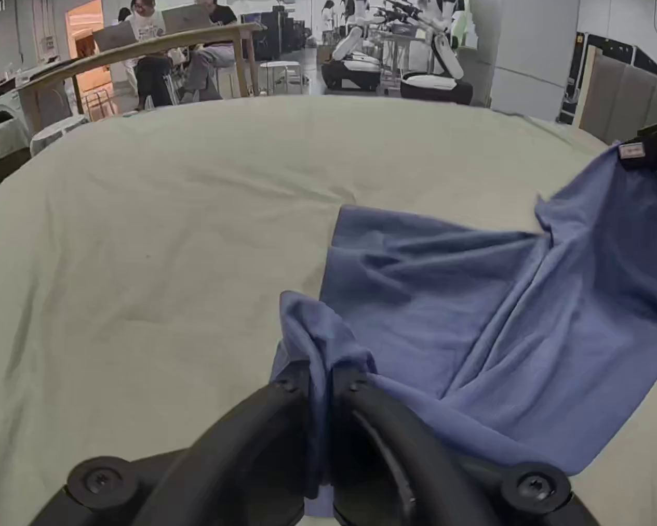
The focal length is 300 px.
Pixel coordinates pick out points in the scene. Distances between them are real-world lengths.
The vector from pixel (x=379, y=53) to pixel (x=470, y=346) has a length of 171.5 inches.
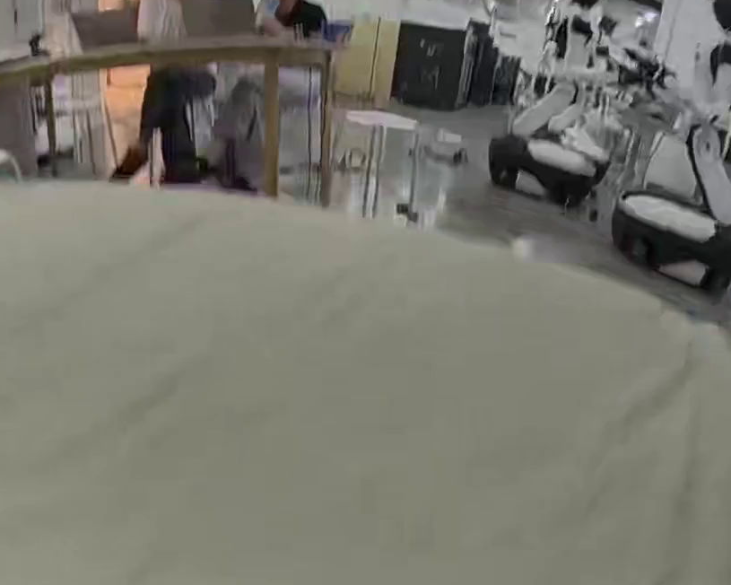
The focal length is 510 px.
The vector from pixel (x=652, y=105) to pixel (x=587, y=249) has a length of 51.5 inches.
